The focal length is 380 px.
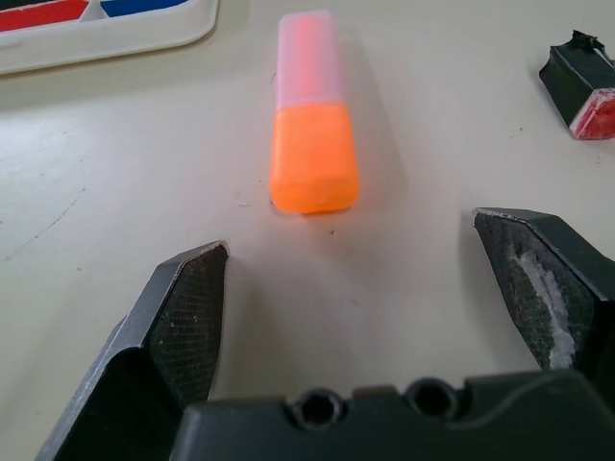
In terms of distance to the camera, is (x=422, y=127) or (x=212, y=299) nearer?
(x=212, y=299)

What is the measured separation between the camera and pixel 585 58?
0.121m

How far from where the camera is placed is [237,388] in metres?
0.090

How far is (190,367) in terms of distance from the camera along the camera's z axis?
0.241 ft

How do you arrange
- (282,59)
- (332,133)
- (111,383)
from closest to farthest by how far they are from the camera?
(111,383), (332,133), (282,59)

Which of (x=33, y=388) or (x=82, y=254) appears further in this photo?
(x=82, y=254)

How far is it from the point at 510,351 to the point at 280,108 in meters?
0.093

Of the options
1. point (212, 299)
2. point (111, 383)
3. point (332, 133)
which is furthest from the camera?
point (332, 133)

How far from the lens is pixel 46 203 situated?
0.438 ft

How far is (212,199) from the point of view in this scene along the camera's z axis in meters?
0.127

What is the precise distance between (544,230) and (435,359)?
0.038 metres

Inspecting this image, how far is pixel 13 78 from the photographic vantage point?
0.635 ft

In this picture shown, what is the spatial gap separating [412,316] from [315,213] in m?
0.041

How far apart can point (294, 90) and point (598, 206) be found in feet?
0.317

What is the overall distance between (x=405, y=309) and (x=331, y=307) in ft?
0.061

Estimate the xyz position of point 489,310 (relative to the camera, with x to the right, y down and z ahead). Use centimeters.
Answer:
(4.6, 2.0, 9.3)

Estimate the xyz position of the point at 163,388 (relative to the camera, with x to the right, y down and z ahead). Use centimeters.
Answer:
(-2.4, 2.7, 6.5)

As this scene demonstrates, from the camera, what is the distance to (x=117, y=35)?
0.176m

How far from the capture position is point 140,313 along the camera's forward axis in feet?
0.216

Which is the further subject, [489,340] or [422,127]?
[422,127]

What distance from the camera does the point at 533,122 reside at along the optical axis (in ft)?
0.427

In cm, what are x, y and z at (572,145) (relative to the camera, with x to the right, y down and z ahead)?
(8.8, -2.8, 12.3)

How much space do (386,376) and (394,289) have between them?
22mm
